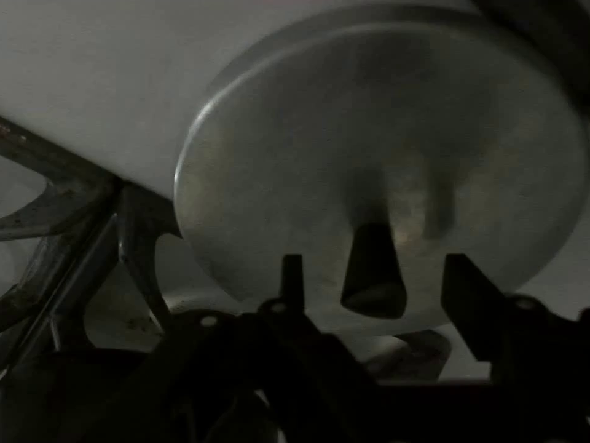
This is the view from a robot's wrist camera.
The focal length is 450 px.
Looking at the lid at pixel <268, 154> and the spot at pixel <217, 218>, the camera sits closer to the lid at pixel <268, 154>.
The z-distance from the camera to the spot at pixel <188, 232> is 18.2 cm.
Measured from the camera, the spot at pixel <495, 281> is 19.4 cm away.
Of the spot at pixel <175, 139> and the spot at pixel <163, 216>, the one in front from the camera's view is the spot at pixel <175, 139>.
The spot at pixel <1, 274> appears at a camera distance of 26.0 cm.
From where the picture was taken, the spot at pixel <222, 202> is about 16.8 cm away.
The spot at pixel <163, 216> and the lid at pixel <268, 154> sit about 7.9 cm from each other.
